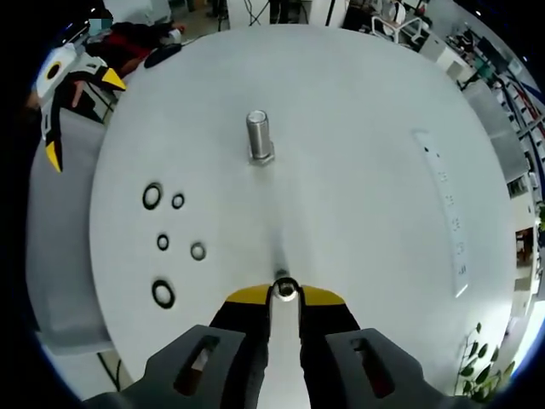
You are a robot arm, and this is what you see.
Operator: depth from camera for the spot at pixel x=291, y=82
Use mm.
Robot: 235mm
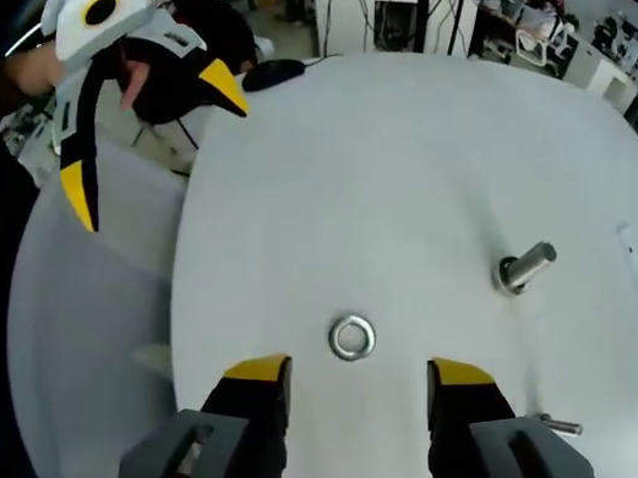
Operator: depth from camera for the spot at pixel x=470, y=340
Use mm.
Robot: 164mm
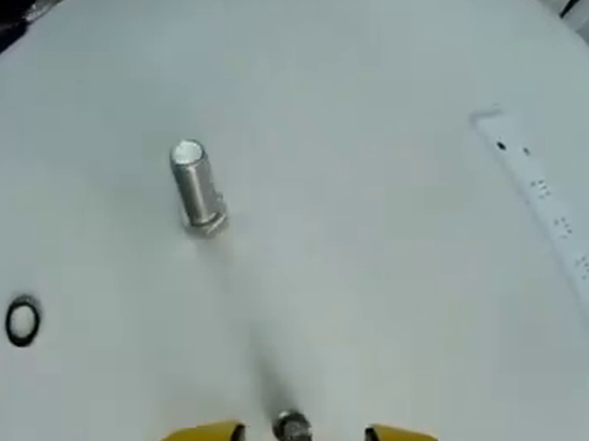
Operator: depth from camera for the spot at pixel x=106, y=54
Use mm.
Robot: 303mm
